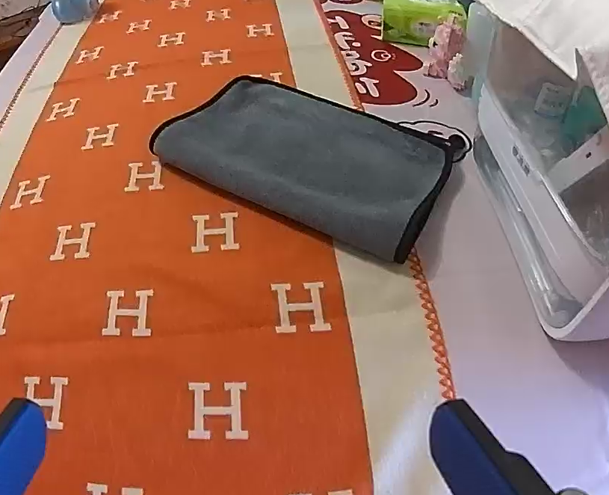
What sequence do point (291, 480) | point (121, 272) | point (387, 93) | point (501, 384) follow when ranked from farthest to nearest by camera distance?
1. point (387, 93)
2. point (121, 272)
3. point (501, 384)
4. point (291, 480)

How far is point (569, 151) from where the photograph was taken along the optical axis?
1.192ft

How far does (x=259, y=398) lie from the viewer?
32.7cm

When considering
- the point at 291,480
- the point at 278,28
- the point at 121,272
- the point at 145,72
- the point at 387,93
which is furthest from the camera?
the point at 278,28

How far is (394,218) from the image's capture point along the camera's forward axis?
40.1 centimetres

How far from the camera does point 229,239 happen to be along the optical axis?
0.42 meters

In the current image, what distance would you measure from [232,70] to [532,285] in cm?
48.2

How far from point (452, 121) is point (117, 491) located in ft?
1.75

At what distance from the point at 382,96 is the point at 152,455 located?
1.621 ft

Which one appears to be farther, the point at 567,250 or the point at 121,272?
the point at 121,272

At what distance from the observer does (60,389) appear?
325mm

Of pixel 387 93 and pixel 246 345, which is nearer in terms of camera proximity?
pixel 246 345

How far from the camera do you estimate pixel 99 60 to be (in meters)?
0.67

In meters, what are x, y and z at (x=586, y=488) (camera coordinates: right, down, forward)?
(0.231, 0.182, 0.273)

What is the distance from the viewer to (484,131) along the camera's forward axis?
1.320 feet

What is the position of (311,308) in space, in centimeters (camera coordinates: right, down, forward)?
(0.7, 5.0, 37.5)

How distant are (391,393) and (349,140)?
27.9 cm

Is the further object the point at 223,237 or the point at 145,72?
the point at 145,72

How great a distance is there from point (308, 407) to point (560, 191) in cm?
25.0

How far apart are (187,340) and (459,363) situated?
8.71 inches

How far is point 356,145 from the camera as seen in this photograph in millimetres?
487

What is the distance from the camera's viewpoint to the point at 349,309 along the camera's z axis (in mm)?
374

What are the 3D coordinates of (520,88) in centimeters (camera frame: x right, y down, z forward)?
(20.0, -14.3, 36.6)
